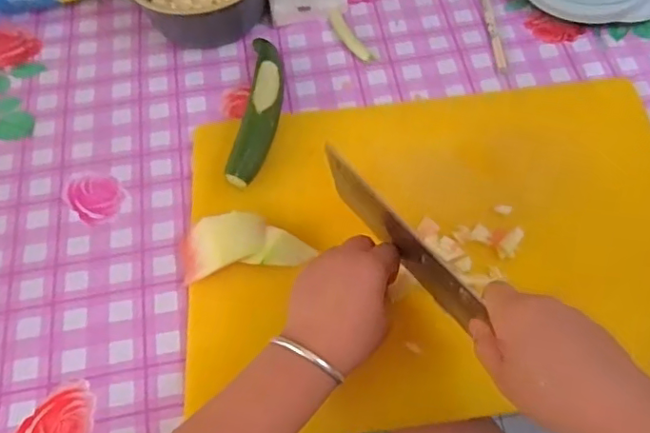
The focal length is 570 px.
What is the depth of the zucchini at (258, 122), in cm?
59.5
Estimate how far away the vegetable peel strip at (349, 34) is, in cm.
66.1
